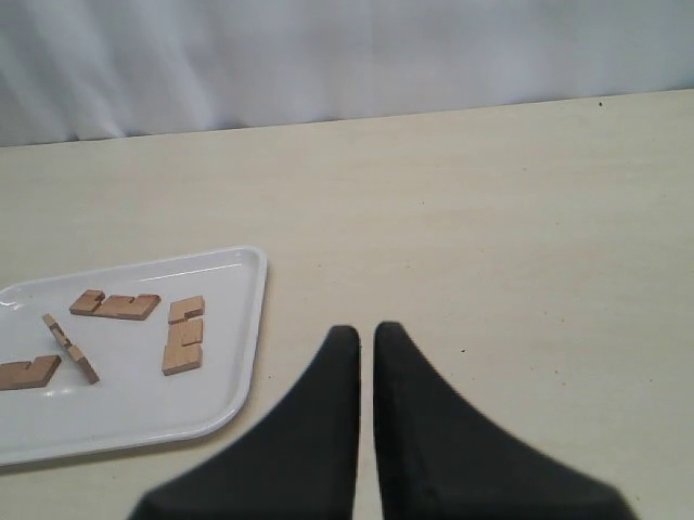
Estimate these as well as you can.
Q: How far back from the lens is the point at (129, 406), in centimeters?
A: About 36.1 cm
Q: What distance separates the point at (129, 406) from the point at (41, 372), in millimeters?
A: About 89 mm
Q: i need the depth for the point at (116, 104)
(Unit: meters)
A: About 0.763 m
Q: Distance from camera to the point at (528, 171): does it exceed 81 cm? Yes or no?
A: No
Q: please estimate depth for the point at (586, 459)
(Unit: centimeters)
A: About 28.2 cm
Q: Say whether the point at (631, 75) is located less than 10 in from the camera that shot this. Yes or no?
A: No
